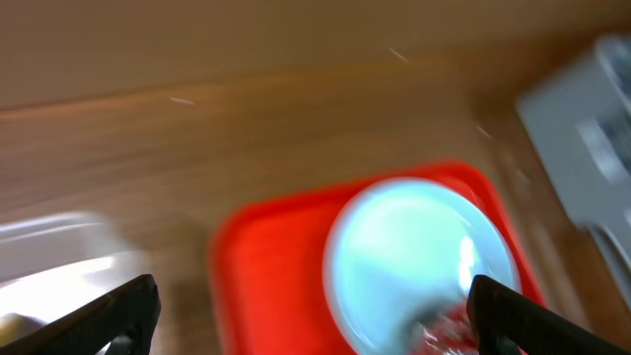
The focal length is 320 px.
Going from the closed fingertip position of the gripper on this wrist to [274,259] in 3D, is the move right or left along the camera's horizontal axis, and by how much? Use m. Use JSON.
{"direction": "left", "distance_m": 0.038}

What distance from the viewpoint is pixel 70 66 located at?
28.2 cm

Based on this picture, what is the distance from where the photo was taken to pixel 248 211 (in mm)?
305

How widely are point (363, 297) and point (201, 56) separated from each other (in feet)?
0.924

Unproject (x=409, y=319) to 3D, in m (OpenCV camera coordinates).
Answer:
(0.088, 0.132, 0.298)

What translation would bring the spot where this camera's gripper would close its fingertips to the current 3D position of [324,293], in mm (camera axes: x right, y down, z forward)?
(9, 74, 203)

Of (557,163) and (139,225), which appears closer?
(139,225)

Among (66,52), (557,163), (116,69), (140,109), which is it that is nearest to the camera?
(66,52)

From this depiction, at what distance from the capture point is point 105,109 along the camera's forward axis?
1.075 ft

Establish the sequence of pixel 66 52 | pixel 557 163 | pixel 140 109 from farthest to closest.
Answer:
pixel 557 163 → pixel 140 109 → pixel 66 52

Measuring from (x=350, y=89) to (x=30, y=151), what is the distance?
0.334 metres

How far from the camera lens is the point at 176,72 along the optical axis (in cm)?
32.7

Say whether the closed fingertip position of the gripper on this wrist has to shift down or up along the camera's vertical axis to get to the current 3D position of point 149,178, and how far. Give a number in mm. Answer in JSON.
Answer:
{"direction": "up", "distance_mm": 33}

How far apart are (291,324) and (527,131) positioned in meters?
0.364

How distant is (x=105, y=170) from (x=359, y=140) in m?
0.261

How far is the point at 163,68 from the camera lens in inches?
12.50

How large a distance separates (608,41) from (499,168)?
0.527ft

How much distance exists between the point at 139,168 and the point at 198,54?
0.414 feet

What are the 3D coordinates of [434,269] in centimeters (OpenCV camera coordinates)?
(11.8, 9.1, 31.7)

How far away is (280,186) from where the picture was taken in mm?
328

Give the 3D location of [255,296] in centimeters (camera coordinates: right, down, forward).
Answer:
(-5.4, 10.7, 28.8)

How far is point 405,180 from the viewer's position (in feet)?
1.074

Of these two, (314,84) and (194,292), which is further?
(314,84)

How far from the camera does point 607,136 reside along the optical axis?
31.8 centimetres

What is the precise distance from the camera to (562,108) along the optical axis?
0.354 m

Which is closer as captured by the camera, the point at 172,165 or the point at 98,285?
the point at 98,285

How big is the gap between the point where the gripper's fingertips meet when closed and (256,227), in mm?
221
